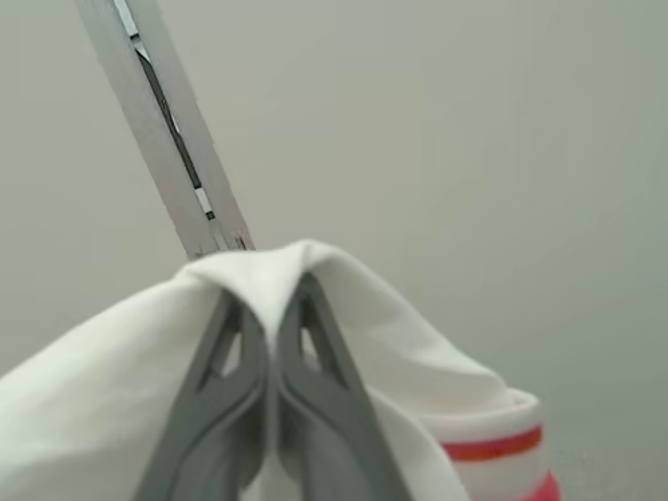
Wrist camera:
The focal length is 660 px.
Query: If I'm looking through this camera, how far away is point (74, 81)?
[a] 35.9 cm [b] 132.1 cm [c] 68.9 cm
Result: c
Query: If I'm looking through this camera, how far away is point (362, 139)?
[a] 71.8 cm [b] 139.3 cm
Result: a
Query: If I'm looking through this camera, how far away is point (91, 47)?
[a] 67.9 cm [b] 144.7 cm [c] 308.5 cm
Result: a
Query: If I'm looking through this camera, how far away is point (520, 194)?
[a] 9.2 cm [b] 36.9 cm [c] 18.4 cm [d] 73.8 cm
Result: d
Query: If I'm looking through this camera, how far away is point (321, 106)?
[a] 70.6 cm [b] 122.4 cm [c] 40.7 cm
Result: a
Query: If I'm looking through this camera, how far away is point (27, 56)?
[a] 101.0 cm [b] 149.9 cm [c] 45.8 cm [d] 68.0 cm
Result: d
